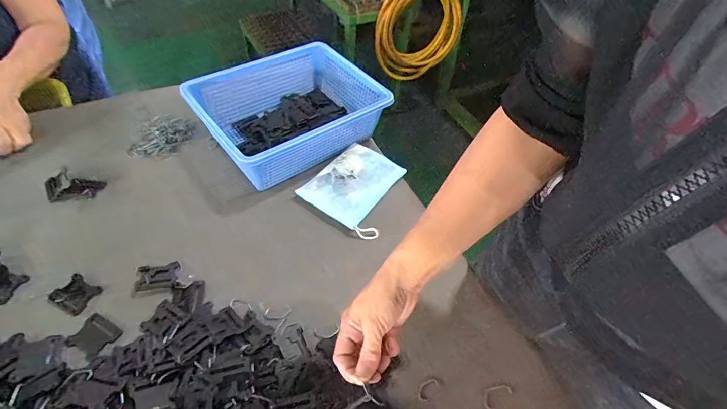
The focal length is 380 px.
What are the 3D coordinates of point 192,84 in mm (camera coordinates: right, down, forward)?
(-292, -205, 643)

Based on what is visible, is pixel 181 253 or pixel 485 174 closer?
pixel 485 174

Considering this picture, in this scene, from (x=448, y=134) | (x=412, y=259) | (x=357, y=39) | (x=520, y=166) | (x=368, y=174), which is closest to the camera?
(x=520, y=166)

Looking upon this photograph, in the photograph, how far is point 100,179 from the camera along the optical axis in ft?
2.057

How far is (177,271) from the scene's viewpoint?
52.7cm

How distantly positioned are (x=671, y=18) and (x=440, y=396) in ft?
1.395

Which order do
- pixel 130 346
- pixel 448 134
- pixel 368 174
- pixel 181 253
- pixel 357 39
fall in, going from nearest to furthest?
pixel 130 346, pixel 181 253, pixel 368 174, pixel 357 39, pixel 448 134

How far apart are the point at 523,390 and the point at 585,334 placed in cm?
18.5

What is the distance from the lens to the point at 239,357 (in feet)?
1.426

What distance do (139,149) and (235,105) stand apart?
0.619 ft

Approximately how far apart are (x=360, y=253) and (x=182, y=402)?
0.291m

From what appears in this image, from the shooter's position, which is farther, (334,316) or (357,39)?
(357,39)

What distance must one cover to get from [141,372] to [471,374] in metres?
0.390

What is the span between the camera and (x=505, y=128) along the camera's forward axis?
33.5 centimetres

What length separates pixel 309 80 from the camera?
0.801 meters

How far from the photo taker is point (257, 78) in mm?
723

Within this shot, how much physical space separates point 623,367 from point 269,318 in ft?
1.270

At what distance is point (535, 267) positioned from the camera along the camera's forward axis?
38.4cm

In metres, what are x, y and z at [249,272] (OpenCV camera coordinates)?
(-0.166, 0.098, 0.547)

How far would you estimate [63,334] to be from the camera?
47.0cm

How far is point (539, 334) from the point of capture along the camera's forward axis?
15.95 inches

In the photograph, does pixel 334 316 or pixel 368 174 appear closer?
pixel 334 316

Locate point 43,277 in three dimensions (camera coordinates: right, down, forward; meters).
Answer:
(-0.445, 0.102, 0.523)
